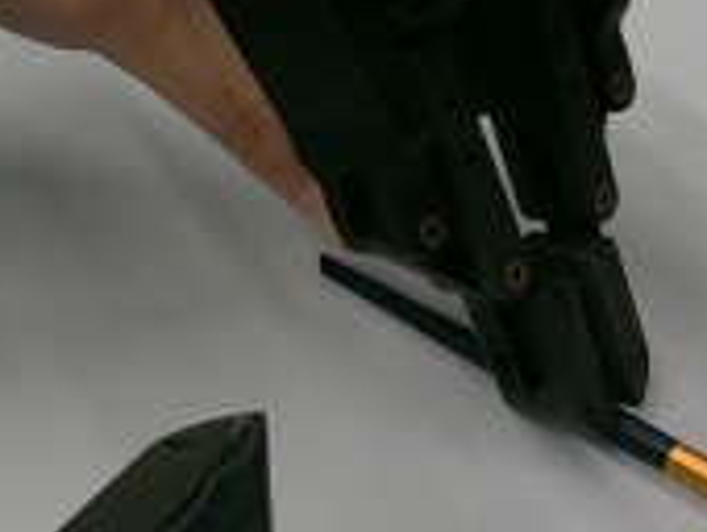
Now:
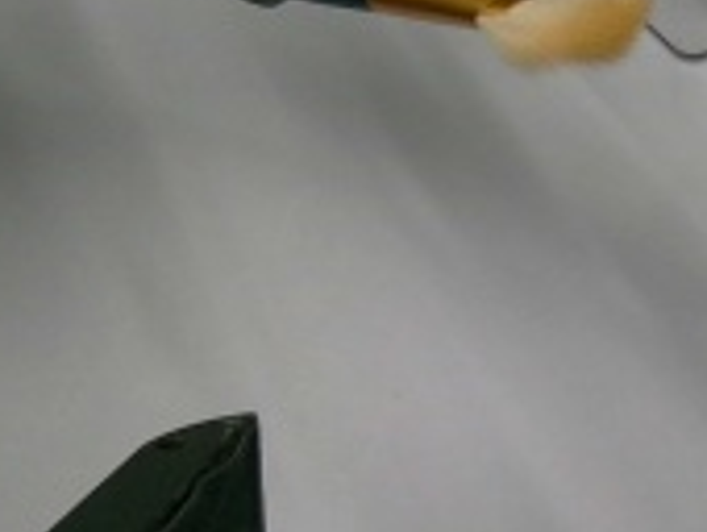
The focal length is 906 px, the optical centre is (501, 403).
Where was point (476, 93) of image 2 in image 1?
hidden
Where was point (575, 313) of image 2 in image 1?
hidden
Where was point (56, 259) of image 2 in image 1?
out of view
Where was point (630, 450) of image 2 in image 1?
hidden
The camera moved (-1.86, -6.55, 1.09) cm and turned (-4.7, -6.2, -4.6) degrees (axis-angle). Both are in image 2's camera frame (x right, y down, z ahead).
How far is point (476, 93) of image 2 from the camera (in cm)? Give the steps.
In image 1: hidden, so can't triangulate
Estimated depth ≈ 30.1 cm
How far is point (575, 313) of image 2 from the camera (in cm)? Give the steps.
In image 1: hidden, so can't triangulate
Estimated depth ≈ 24.8 cm
